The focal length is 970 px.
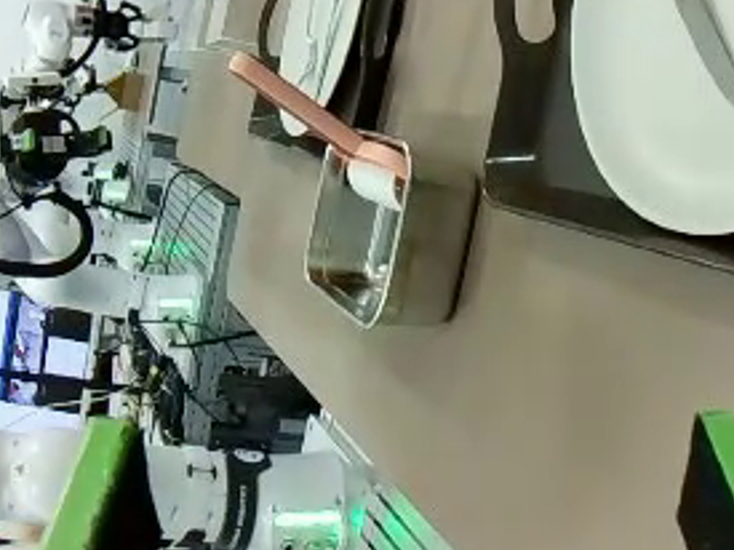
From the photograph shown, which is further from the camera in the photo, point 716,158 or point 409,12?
point 409,12

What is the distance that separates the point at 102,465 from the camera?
13.2cm

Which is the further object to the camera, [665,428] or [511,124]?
[511,124]

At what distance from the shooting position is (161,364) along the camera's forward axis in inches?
90.28

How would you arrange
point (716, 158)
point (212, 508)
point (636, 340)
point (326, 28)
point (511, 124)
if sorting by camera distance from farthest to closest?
point (212, 508), point (326, 28), point (511, 124), point (636, 340), point (716, 158)

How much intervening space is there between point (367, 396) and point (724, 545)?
2.170 feet

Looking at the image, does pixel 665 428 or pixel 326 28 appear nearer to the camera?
pixel 665 428

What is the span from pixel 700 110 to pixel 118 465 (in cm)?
35.9

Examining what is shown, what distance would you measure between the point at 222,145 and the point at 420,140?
66.05 inches

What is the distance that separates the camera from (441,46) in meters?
0.727

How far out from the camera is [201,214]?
2.416 meters

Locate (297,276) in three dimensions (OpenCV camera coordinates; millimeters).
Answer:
(-71, 2, 991)

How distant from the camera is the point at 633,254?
0.471m

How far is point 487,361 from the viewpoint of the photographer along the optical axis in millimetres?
596

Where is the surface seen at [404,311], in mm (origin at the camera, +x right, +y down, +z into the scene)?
(24, 24, 636)

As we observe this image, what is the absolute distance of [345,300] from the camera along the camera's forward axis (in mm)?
715

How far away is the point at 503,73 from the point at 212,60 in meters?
2.173

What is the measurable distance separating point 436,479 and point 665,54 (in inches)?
12.82

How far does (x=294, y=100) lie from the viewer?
65.4 cm

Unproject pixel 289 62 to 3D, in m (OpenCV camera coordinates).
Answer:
(-0.090, -0.241, 1.087)

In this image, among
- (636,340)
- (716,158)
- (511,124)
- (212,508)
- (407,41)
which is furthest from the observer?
(212,508)

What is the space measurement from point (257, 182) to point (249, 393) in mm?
1291

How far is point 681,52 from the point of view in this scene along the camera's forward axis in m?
0.438
